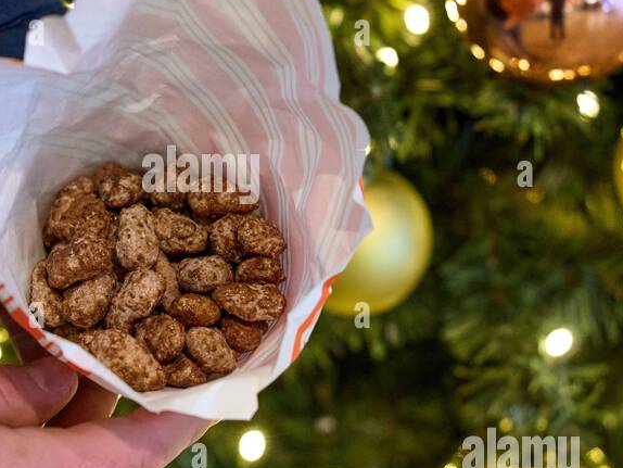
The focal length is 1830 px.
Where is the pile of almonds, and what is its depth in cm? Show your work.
Pixel: (159, 278)
Endpoints: (46, 250), (283, 308)
Size in pixels = √((283 − 46)² + (308 − 250)²) = 244 px
True size ≈ 9.2 cm
Depth = focal length × true size ÷ size in pixels = 1830 × 9.2 ÷ 244 = 69.0 cm
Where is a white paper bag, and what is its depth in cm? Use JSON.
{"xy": [178, 87], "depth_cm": 67.6}
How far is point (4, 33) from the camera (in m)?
0.657
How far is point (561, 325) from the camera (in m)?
0.916
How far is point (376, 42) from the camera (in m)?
0.891
